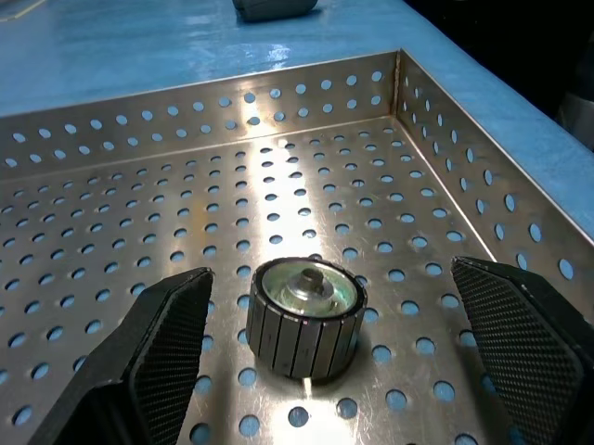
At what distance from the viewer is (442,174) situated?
0.184 meters

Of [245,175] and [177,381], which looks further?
[245,175]

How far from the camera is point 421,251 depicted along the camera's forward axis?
155 millimetres

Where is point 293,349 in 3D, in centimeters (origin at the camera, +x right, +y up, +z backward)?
(-0.1, -3.8, -10.9)

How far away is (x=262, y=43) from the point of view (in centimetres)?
36.5

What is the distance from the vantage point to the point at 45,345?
143 millimetres

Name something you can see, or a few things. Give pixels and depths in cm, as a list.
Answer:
- roller (305, 316): 10.5 cm

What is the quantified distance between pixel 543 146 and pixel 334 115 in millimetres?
119

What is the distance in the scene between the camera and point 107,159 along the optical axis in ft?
0.758

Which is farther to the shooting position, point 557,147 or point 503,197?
point 557,147

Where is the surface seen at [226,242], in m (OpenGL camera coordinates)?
(-0.033, -0.009, -0.172)

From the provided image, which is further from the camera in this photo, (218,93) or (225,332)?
(218,93)

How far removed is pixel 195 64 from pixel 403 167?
0.248 metres

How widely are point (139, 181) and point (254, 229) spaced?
8.9 centimetres

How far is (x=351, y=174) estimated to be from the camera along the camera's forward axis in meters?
0.197

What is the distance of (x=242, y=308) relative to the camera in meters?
0.144

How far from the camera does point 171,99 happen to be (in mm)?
211

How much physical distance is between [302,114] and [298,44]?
165mm
